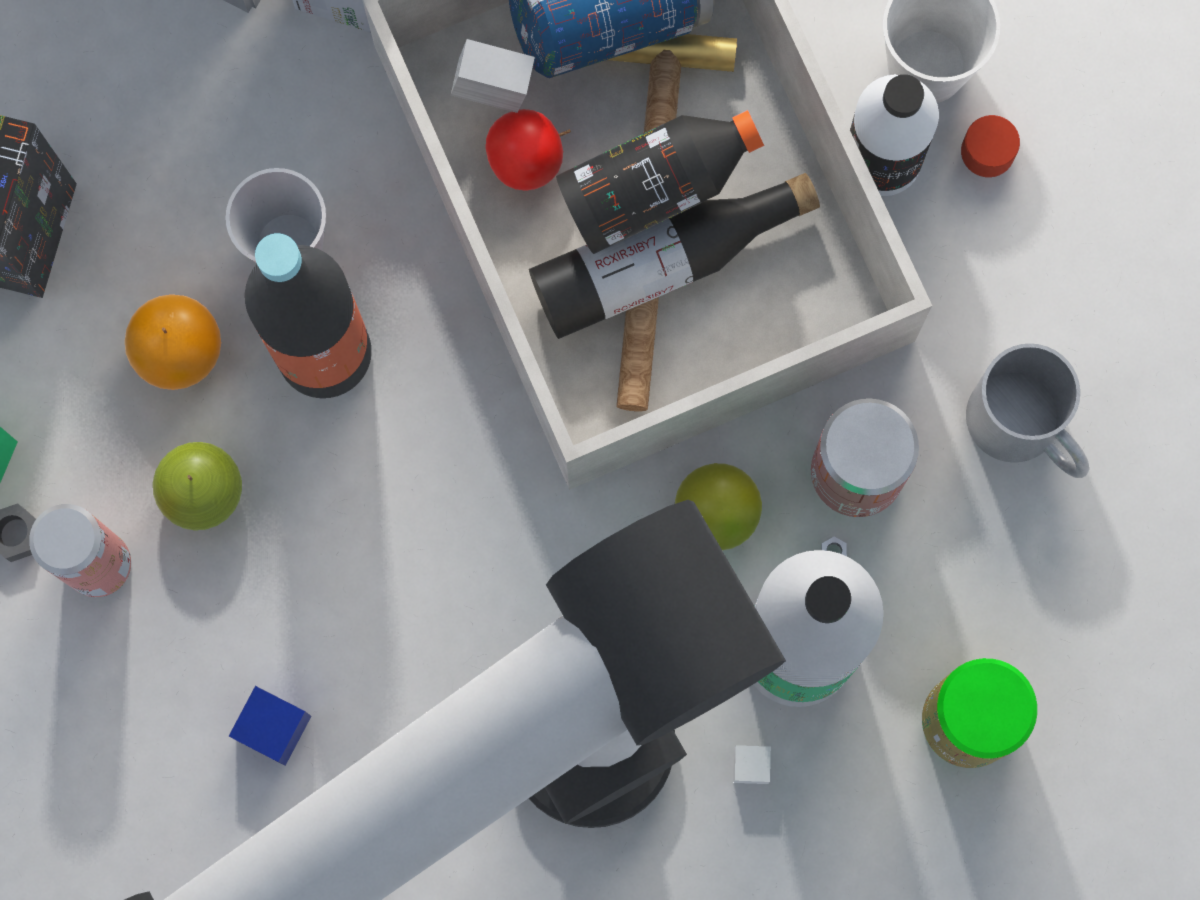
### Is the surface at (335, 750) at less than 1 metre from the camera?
no

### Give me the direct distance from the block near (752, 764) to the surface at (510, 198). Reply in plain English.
They're about 0.49 metres apart.

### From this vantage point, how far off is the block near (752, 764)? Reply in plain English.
Looks like 2.04 metres.

